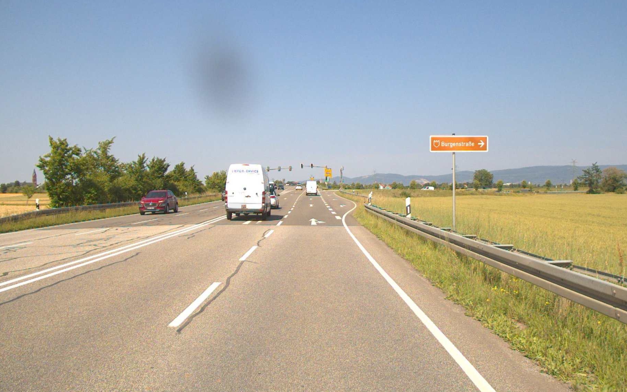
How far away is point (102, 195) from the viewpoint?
4399 centimetres

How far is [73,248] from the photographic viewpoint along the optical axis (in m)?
14.7

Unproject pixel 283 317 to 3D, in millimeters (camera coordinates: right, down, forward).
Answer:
(-364, 1413, 6830)

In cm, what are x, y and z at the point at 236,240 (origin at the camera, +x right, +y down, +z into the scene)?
(-231, 129, 1676)

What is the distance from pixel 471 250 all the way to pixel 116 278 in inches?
236

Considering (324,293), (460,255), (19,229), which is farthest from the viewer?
(19,229)

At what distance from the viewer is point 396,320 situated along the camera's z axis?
21.9ft

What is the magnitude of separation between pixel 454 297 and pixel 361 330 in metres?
2.42

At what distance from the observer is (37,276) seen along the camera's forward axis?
9.79 meters

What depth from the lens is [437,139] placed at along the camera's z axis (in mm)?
14222

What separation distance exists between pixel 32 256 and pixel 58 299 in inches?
240

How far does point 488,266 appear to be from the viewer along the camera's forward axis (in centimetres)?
887

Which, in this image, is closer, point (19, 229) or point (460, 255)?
point (460, 255)

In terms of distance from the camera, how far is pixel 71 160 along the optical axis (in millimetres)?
41674

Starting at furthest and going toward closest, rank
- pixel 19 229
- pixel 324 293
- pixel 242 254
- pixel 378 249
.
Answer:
1. pixel 19 229
2. pixel 378 249
3. pixel 242 254
4. pixel 324 293

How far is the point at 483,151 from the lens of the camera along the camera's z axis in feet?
46.4

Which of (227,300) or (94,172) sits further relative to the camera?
(94,172)

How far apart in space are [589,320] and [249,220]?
22.5 meters

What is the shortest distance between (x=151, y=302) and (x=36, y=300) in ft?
5.12

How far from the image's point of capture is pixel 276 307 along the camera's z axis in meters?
7.47

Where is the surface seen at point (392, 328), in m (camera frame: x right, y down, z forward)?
(0.90, 1.44, 6.37)

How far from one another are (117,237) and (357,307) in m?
12.7

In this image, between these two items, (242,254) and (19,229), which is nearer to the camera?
(242,254)
